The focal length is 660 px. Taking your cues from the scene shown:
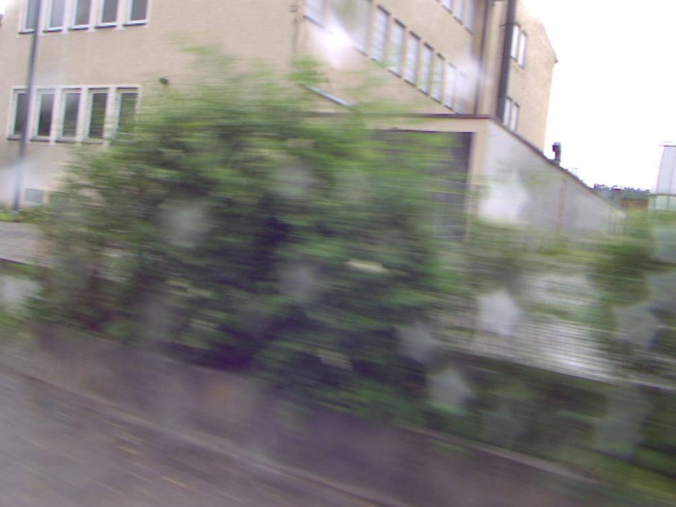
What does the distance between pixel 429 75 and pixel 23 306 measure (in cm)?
439

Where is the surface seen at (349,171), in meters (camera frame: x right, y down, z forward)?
(0.06, -0.46, 3.83)

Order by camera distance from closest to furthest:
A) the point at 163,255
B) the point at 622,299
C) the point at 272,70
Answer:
1. the point at 622,299
2. the point at 163,255
3. the point at 272,70

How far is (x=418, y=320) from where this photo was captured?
138 inches

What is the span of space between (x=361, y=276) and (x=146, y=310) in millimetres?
1743

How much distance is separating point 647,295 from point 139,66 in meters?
18.5

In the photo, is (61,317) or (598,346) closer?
(598,346)

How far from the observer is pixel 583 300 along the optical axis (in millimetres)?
3163

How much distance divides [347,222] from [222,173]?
70 centimetres

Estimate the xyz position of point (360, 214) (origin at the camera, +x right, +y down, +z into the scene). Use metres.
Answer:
(0.12, -0.20, 3.54)

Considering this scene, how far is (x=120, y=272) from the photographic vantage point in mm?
4311

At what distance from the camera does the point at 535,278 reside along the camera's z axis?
11.5 feet

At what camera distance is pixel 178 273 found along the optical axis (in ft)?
13.1

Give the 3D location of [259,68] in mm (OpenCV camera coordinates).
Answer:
(-509, -1159, 4304)

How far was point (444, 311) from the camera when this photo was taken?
376cm

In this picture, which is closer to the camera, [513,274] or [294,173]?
[513,274]

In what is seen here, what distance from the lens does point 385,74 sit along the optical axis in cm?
395

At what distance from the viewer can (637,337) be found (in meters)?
2.73

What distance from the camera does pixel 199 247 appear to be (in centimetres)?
391

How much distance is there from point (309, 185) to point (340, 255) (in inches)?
19.3

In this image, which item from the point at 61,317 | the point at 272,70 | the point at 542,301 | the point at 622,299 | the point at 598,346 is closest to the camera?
the point at 598,346

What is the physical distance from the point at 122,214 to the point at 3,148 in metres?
20.5

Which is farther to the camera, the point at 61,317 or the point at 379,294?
the point at 61,317
